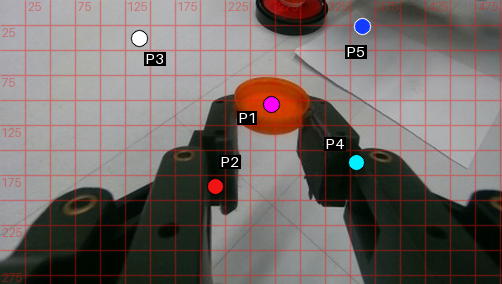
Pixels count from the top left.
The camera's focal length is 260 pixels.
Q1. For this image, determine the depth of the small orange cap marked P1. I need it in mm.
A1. 110 millimeters

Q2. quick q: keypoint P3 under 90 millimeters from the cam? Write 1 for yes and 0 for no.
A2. 0

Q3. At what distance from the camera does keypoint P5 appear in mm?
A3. 249 millimeters

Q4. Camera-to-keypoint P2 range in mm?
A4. 87 millimeters

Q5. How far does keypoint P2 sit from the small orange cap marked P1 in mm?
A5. 44 millimeters

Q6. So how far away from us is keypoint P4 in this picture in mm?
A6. 81 millimeters

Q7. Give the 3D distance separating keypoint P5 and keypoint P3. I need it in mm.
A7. 210 millimeters

